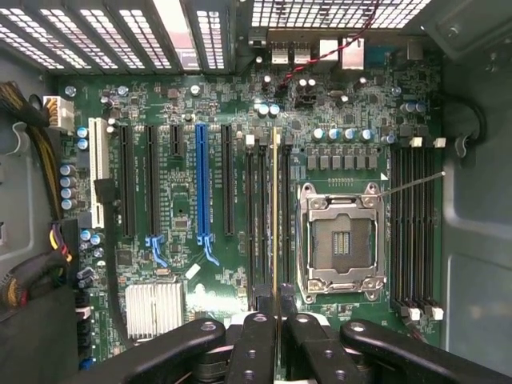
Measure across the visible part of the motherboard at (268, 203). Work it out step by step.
Actual size ≈ 31.9 cm
Endpoints: (65, 213), (440, 195)
Size in the image = sqrt((440 - 65)^2 + (213 - 195)^2) = 375 px
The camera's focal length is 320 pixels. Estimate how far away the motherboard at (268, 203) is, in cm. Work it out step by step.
Depth = focal length * actual size / size in the image = 320 * 31.9 / 375 = 27.2 cm
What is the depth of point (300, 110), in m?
0.265
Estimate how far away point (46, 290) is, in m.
0.214
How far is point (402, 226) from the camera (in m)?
0.272
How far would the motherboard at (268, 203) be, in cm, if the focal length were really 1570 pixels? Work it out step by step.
Depth = focal length * actual size / size in the image = 1570 * 31.9 / 375 = 133.6 cm
